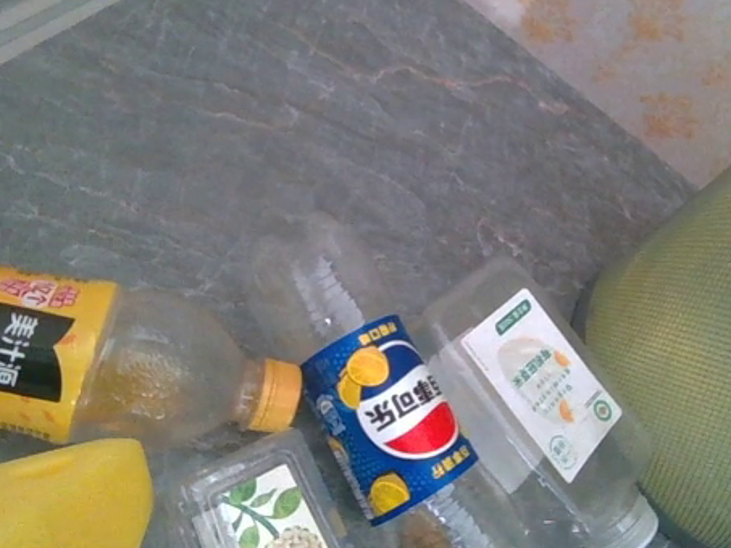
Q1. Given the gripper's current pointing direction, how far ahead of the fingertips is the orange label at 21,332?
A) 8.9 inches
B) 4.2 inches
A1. B

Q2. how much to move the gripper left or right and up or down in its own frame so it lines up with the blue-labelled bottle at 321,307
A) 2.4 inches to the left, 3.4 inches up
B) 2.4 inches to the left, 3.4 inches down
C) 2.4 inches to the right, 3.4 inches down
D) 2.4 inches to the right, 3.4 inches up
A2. B

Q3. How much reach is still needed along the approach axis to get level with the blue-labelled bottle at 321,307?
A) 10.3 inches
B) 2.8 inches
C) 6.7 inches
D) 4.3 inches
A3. C

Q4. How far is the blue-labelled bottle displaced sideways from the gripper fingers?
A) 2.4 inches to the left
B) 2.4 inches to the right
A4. A

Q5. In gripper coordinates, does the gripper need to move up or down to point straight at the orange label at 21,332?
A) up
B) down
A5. B

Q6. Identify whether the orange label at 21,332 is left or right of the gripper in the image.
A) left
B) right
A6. A

